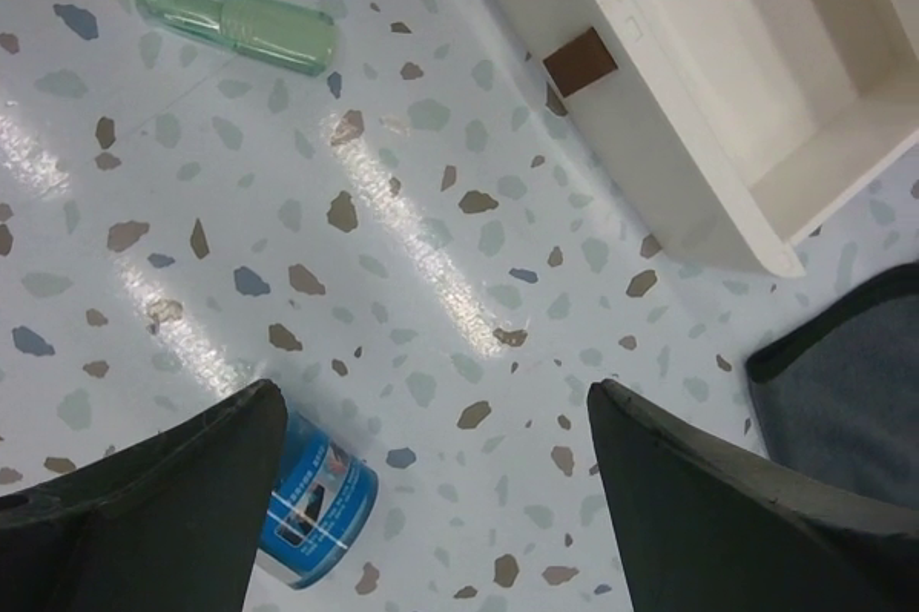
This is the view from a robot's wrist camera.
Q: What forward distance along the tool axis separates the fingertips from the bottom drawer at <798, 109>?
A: about 22.1 centimetres
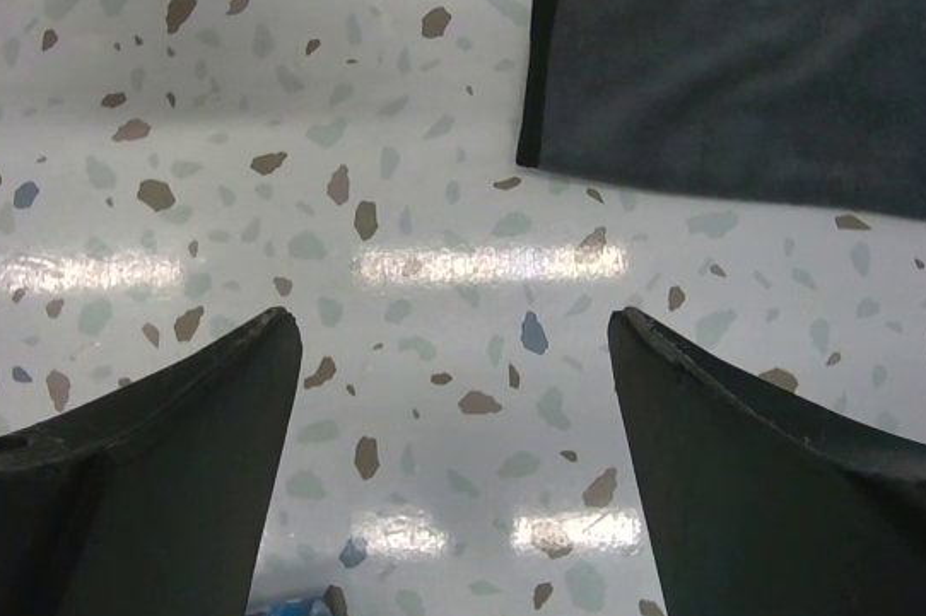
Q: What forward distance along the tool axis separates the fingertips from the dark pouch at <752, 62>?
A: about 21.1 centimetres
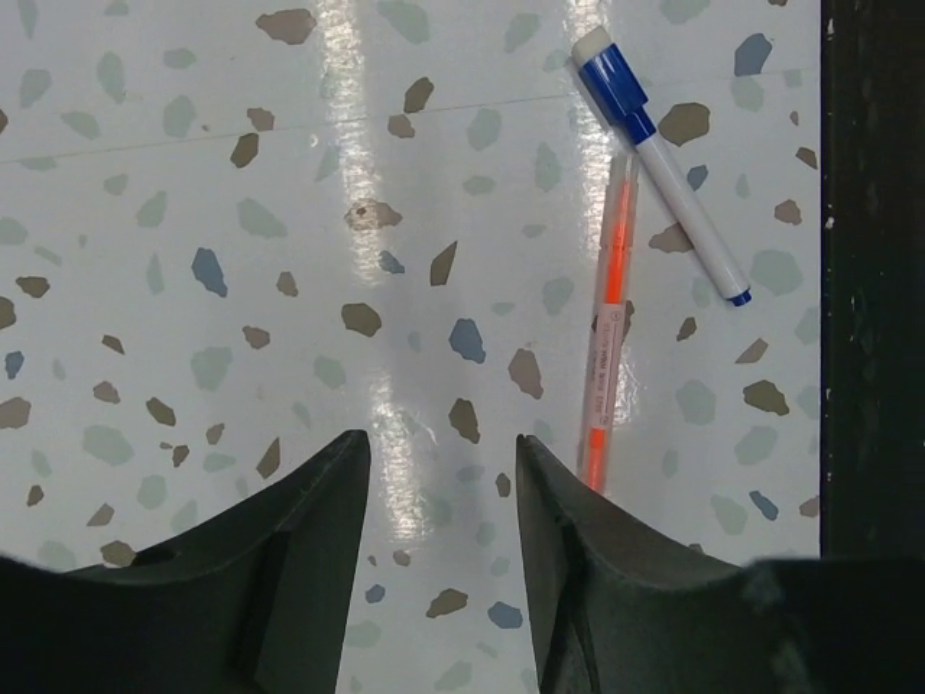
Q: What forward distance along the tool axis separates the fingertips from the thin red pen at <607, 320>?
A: about 6.8 centimetres
